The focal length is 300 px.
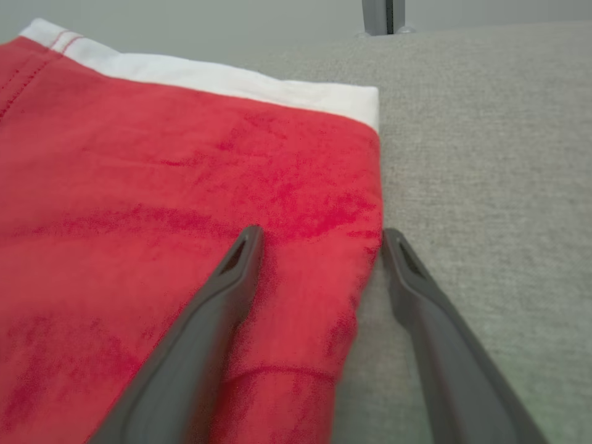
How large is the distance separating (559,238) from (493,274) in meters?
0.03

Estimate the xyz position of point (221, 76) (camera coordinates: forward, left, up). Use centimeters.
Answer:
(13.0, 3.2, 6.2)

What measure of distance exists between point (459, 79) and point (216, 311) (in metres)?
0.16

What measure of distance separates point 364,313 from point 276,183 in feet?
0.18

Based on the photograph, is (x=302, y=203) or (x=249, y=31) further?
(x=249, y=31)

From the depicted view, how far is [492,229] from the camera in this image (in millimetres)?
97

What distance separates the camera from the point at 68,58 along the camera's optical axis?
5.12 inches

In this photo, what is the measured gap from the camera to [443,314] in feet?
0.23

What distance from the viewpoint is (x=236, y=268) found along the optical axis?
3.42 inches

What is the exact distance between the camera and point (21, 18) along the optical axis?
2.052 ft

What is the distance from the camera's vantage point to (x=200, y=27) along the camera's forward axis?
535 millimetres

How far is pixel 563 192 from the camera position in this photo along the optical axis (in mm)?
97

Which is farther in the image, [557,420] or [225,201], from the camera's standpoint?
[225,201]

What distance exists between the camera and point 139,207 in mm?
109

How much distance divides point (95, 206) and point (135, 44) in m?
0.64

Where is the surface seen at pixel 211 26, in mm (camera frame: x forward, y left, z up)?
(527, 146, 341)

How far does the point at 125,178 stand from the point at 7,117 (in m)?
0.05

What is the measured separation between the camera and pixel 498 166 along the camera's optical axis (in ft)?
0.36

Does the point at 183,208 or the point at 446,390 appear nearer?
the point at 446,390

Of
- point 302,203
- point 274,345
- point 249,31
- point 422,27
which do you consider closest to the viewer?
point 274,345

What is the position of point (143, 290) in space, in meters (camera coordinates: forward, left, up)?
(0.096, 0.046, -0.021)

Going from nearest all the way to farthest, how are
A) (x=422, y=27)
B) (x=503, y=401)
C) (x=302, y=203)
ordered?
(x=503, y=401) → (x=302, y=203) → (x=422, y=27)

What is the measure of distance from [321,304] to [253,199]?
4.6 centimetres
